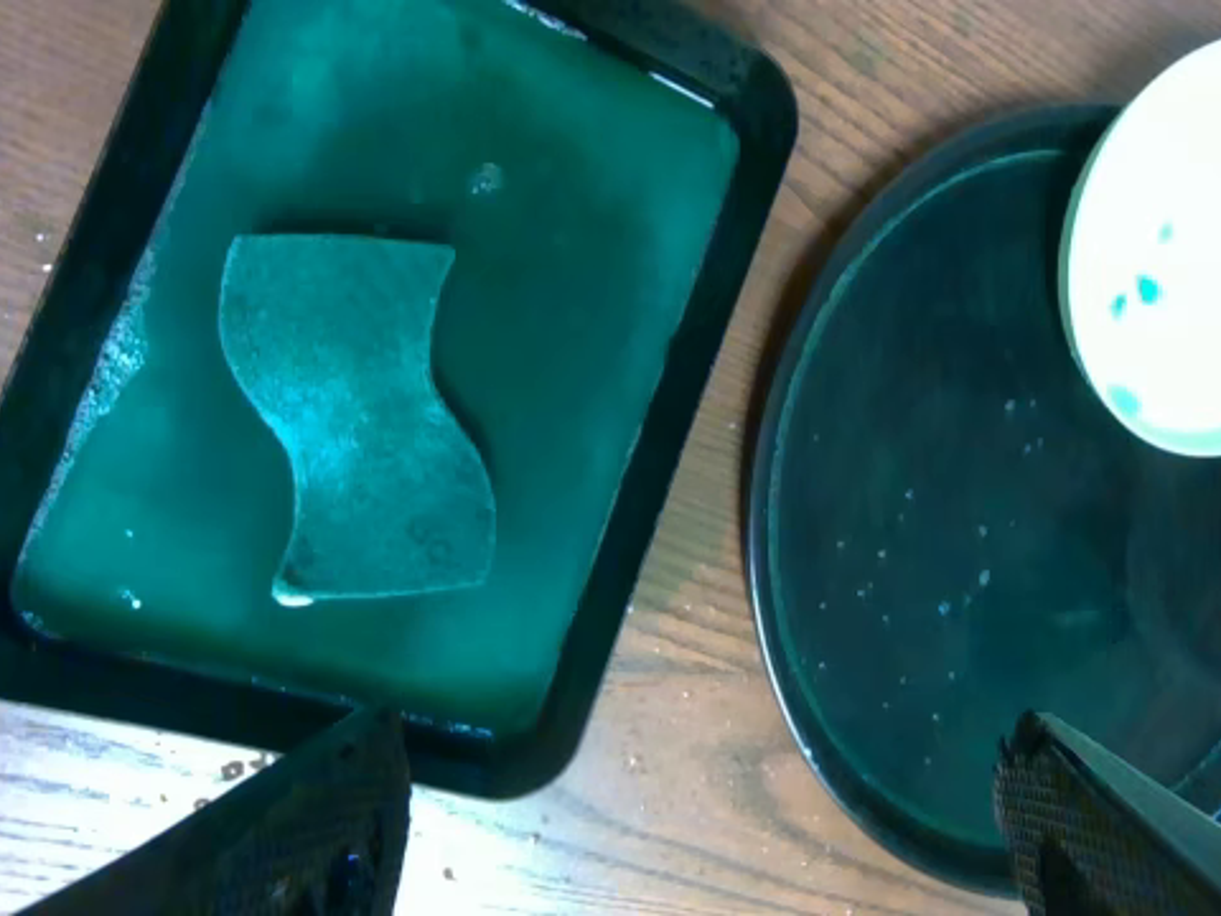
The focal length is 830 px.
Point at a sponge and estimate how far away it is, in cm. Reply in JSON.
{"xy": [357, 421], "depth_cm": 26.2}
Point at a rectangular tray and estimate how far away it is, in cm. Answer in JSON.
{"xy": [573, 306], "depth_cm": 30.6}
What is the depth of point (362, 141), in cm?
27.8
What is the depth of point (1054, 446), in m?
0.38
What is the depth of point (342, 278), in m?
0.26
